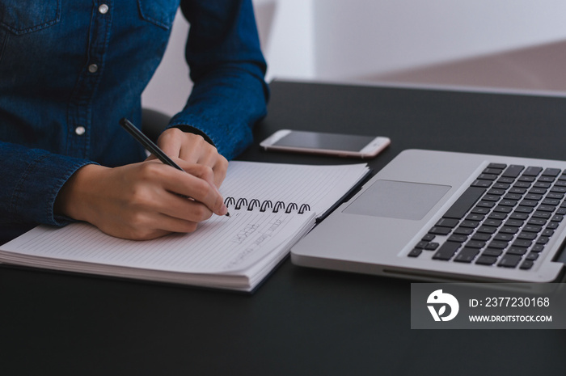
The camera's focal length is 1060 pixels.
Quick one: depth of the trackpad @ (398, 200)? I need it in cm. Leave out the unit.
102

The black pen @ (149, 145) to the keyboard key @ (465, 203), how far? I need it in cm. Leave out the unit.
30

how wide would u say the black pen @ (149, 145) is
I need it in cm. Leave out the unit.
1

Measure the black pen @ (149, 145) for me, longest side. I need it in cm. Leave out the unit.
14

